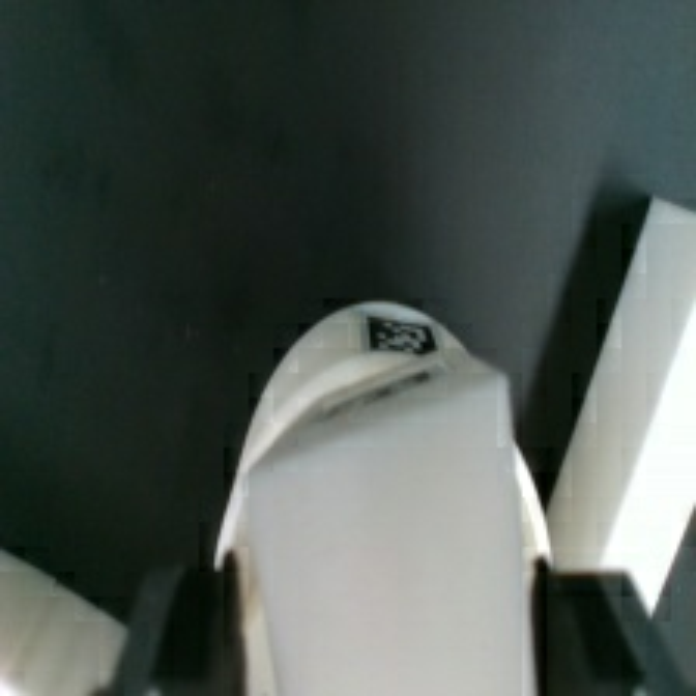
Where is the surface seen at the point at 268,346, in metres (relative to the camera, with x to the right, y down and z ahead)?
(-0.028, 0.001, 0.162)

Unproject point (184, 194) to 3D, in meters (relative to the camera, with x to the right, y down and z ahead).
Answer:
(-0.052, -0.026, 0.153)

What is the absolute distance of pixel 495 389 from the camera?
0.063 m

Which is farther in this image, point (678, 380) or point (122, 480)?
point (122, 480)

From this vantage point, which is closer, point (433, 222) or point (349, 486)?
point (349, 486)

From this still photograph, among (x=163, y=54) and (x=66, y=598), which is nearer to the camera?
(x=163, y=54)

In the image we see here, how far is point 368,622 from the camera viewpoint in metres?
0.068

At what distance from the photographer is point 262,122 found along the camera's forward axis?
0.494ft

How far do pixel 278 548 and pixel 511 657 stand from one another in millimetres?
34

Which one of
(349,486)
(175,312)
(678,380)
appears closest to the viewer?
(349,486)

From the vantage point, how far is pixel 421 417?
0.210 ft

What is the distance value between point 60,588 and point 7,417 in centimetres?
3.7

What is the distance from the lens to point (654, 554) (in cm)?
14.4

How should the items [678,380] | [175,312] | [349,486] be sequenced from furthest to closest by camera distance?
1. [175,312]
2. [678,380]
3. [349,486]

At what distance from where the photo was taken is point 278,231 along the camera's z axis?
0.512 ft

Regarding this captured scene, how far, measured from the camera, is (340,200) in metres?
0.155

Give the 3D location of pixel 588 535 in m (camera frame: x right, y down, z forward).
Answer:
(0.072, 0.033, 0.150)

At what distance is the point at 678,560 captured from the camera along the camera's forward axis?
179 mm

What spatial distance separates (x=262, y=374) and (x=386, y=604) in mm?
103

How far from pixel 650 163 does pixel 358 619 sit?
0.139m

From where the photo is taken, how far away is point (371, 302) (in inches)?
6.26

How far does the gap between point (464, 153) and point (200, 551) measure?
0.117m

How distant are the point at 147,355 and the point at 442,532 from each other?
0.124 m
